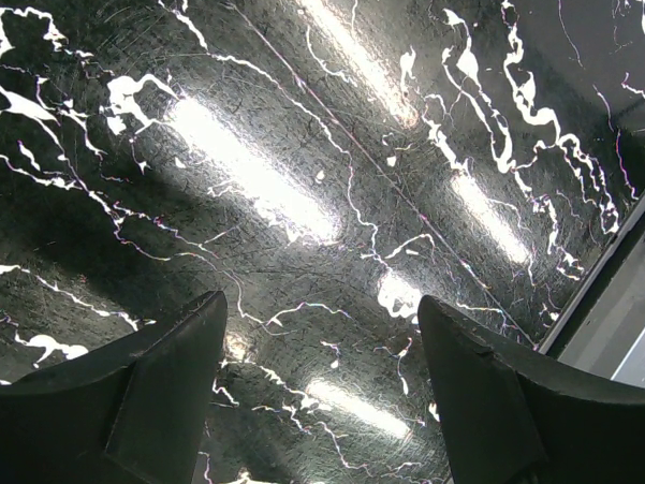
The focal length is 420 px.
Operator: Tell me how much more distant point (343, 146) is than point (70, 24).
Robot: about 71 mm
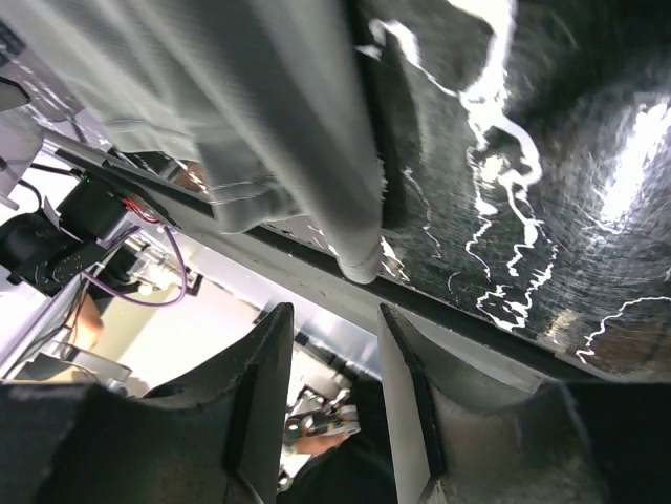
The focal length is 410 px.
Operator: Tell me how much more distant point (347, 438) is than point (503, 288).
Robot: about 754 mm
